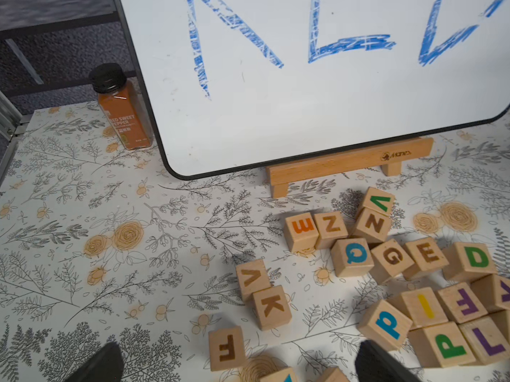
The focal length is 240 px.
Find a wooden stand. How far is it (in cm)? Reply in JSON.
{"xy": [392, 153], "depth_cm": 27.7}
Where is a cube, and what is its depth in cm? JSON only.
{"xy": [471, 264], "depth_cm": 23.4}
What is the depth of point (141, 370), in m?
0.235
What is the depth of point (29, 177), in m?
0.373
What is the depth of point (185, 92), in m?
0.237
